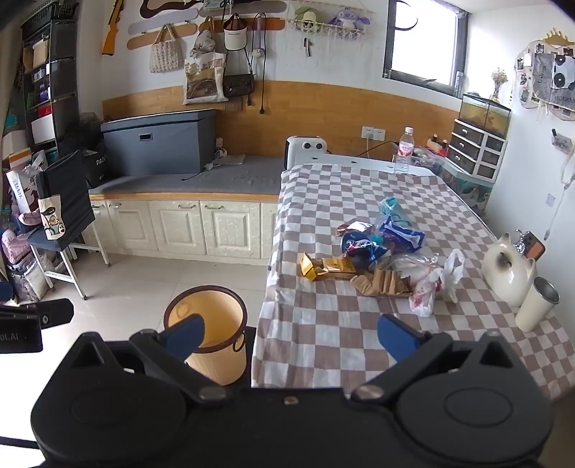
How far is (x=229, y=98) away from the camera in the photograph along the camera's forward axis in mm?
1492

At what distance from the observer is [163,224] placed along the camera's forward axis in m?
1.485

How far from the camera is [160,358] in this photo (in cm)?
6.6

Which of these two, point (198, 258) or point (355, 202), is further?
point (198, 258)

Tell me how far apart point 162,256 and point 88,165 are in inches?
31.22

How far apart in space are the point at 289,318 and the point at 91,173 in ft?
5.335

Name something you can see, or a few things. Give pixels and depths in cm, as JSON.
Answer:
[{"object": "counter", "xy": [323, 346], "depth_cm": 38.2}, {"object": "brown ribbed cardboard", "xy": [383, 283], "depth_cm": 43.8}, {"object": "teal wrapper", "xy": [390, 207], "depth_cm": 68.0}, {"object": "white cat-shaped jar", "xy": [507, 274], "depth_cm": 46.1}, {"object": "white plastic bag", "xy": [437, 284], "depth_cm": 45.9}, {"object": "yellow box", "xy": [313, 268], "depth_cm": 49.2}]

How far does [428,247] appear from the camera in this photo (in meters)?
0.626

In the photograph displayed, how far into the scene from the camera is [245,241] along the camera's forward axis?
60.97 inches

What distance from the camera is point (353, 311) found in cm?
44.3

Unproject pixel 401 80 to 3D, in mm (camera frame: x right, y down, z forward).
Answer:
(744, -1168, 1464)

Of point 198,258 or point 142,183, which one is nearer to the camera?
point 142,183

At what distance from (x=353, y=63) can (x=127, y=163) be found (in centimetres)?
160.6

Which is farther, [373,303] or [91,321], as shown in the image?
[91,321]

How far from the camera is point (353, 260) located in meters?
0.519

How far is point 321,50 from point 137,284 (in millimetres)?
1872

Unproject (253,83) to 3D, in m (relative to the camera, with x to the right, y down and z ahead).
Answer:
(-0.257, -1.055, 1.455)

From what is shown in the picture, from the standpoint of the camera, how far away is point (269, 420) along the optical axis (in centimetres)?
4.8
